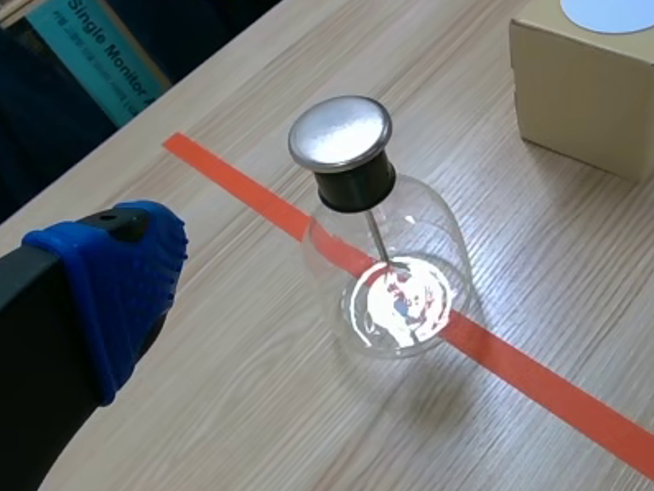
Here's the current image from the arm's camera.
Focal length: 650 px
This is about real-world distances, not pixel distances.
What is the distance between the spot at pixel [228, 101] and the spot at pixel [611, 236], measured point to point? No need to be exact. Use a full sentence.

In the real scene, the spot at pixel [228, 101] and the spot at pixel [611, 236] are separated by 0.36 meters, point to point.

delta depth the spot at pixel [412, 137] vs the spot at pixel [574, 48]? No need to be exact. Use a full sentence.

The front-to-back separation from the spot at pixel [574, 48] back to the spot at pixel [412, 137] is 0.14 meters.

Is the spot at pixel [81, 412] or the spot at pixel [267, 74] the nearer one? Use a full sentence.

Of the spot at pixel [81, 412] and the spot at pixel [267, 74], the lower depth value goes to the spot at pixel [81, 412].

